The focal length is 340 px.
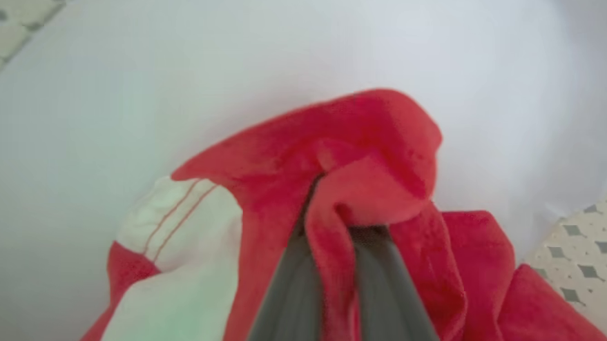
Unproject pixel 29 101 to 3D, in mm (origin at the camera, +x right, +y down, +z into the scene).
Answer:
(-97, -24, 123)

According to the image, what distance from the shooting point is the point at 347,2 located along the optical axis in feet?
0.437

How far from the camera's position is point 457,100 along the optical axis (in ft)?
0.497

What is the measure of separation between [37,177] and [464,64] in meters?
0.182

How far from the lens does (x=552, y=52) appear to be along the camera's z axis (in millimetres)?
143

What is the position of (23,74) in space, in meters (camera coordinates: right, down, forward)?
(-0.094, -0.033, 0.117)

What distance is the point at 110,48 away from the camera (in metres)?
0.126

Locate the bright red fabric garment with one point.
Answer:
(373,135)

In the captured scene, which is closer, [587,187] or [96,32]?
[96,32]

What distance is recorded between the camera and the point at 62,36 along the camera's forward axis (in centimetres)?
11.9

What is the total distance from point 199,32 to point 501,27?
132 mm

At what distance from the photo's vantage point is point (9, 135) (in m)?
0.124

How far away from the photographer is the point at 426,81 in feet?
0.485

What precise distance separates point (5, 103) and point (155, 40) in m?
0.054

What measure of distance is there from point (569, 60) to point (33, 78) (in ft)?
0.715

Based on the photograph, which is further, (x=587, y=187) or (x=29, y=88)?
(x=587, y=187)

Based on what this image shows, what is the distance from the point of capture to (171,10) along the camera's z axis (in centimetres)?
12.7
